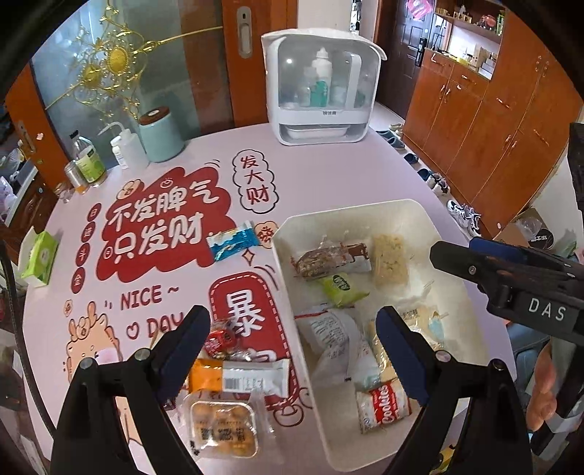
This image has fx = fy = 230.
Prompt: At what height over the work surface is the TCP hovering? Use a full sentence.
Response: To bring its tips level with the work surface, the hand must descend 18.1 centimetres.

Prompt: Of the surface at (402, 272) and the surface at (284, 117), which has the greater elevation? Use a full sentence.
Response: The one that's higher is the surface at (284, 117).

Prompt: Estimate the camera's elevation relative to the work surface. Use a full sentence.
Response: The camera is 31.0 centimetres above the work surface.

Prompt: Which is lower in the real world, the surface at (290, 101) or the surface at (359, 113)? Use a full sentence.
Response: Of the surface at (290, 101) and the surface at (359, 113), the surface at (359, 113) is lower.

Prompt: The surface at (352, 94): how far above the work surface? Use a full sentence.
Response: The surface at (352, 94) is 14.5 centimetres above the work surface.

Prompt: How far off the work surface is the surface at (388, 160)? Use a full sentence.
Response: Measured up from the work surface, the surface at (388, 160) is at 0.0 centimetres.

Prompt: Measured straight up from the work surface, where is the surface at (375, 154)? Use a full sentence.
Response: Relative to the work surface, the height of the surface at (375, 154) is 0.0 centimetres.

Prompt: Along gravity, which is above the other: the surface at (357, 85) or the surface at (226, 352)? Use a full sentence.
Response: Of the surface at (357, 85) and the surface at (226, 352), the surface at (357, 85) is higher.

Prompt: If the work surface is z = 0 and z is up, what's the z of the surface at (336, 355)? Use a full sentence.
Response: Measured up from the work surface, the surface at (336, 355) is at 5.5 centimetres.

